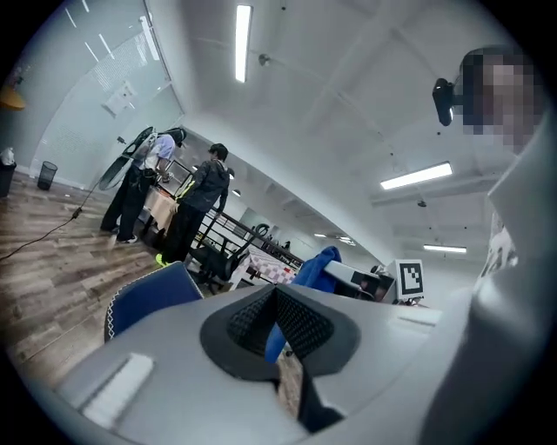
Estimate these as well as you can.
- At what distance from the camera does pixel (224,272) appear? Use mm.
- 1364 millimetres
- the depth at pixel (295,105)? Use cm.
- 241 centimetres
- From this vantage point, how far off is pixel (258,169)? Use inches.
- 108 inches
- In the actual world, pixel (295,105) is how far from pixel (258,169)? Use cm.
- 177 centimetres
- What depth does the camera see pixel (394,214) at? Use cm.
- 323 centimetres
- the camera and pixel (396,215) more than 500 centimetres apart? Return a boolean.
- False
